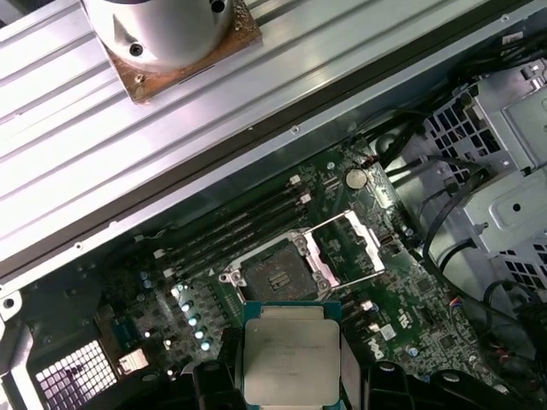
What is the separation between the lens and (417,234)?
1.083 feet

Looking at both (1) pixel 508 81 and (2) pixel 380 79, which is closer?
(2) pixel 380 79

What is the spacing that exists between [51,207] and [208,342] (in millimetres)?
224

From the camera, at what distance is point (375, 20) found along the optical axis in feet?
1.213

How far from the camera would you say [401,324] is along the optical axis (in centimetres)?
32.7

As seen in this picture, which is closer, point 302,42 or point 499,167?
point 499,167

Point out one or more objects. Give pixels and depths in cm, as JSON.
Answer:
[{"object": "pale metallic cpu", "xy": [291, 360], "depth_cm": 14.9}, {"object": "cpu cover", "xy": [346, 246], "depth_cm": 33.3}]

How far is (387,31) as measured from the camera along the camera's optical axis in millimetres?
369

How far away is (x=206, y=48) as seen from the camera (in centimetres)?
34.8

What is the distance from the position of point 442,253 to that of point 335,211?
0.119 metres

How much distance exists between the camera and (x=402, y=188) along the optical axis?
351 millimetres

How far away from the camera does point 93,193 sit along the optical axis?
36.5cm

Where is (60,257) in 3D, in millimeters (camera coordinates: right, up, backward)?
(-118, -27, -188)

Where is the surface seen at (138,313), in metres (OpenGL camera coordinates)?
(-0.130, -0.103, -0.331)

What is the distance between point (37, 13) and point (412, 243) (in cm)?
48.0

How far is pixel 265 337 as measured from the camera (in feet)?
0.491

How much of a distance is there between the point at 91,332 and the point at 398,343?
0.924 ft

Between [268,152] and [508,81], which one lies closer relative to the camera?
[268,152]
